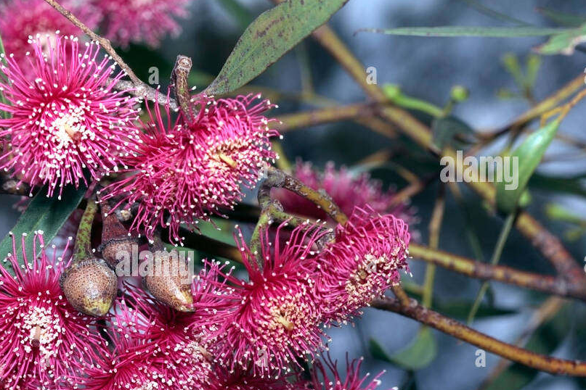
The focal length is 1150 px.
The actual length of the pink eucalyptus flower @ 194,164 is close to 0.040 m.
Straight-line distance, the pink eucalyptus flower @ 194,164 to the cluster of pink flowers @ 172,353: 0.045 m.
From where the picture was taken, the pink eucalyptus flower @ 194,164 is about 0.250 m away.
